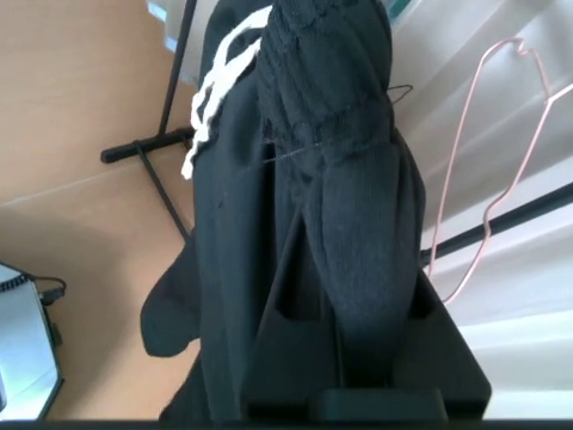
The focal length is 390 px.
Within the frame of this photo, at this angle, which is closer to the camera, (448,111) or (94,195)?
(448,111)

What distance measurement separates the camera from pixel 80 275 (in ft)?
3.80

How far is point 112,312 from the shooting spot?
1.15 m

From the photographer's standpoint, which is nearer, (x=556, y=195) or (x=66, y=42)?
(x=556, y=195)

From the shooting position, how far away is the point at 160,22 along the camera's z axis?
1.58 metres

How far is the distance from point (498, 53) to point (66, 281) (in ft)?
3.96

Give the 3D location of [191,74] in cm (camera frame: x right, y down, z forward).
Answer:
(-36.0, -53.2, 147.9)

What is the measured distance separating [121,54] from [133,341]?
3.397ft

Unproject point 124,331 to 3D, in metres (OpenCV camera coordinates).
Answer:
(-0.473, 0.341, 1.148)

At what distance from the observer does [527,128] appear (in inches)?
23.49

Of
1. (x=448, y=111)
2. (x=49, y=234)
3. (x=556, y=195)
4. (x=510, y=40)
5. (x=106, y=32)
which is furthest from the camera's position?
(x=106, y=32)

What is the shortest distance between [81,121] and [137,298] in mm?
627

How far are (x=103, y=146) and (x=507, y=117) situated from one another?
3.970 ft

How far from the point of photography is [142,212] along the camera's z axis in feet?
4.22

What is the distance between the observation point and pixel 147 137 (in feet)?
4.56

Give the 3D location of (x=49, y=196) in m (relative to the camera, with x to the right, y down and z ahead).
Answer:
(-0.720, -0.056, 1.205)

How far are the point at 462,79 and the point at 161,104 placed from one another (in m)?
1.13

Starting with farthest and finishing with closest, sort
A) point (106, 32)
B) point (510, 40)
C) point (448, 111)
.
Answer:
point (106, 32) → point (448, 111) → point (510, 40)

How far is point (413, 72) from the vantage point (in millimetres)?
720

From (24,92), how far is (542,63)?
4.732 ft

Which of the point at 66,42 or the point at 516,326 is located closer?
the point at 516,326

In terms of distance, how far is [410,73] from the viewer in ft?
2.38

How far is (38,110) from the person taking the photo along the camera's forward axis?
1.28 m
